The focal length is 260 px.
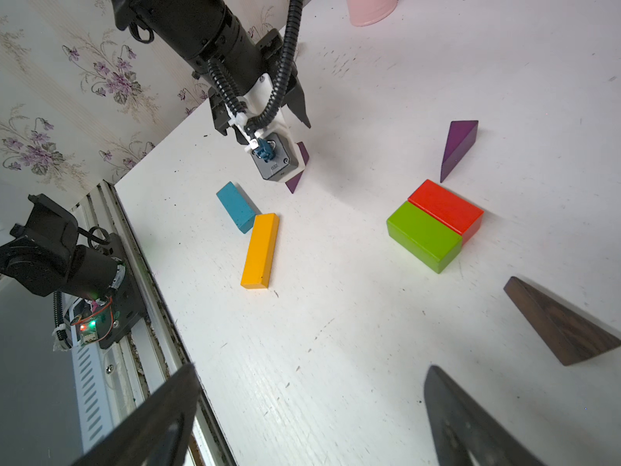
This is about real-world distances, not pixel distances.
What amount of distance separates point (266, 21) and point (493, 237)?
0.717 meters

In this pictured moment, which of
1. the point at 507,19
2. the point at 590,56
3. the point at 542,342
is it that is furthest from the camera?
the point at 507,19

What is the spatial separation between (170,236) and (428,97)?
427 mm

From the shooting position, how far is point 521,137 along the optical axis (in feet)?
0.941

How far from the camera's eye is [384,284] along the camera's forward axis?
0.261 m

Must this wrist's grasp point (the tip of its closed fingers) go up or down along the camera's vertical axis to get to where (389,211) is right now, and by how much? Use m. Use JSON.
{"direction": "up", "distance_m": 0.073}

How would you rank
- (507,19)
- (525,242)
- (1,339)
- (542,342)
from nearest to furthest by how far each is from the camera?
(542,342) < (525,242) < (507,19) < (1,339)

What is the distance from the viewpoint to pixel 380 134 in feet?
1.181

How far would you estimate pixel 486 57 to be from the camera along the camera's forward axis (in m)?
0.360

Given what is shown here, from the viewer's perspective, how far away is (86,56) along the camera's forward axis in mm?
472

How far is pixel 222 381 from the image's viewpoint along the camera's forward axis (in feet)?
0.888

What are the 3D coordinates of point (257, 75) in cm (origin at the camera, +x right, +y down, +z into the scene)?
(-5.2, -14.3, 25.2)

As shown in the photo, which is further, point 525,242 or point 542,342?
point 525,242

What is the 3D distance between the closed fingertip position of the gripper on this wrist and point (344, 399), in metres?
0.159

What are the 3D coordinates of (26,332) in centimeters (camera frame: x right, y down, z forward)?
(-46.7, 15.3, 41.7)

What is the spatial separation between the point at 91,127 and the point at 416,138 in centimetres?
62.0

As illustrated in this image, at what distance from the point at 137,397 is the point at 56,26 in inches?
22.57

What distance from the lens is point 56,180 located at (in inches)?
20.63

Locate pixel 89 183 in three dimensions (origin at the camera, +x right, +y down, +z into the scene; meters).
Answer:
(-0.491, -0.102, 0.563)

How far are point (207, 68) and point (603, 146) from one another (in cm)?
37.3

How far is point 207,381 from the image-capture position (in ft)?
0.907

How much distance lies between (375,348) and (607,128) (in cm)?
30.1

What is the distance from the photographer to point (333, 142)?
0.384 m

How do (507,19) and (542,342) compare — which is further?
(507,19)

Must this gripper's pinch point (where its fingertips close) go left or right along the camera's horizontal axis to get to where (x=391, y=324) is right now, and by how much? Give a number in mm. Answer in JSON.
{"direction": "right", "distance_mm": 76}

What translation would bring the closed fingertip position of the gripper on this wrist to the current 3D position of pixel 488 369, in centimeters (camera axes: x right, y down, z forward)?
(13.9, 4.8, 10.9)
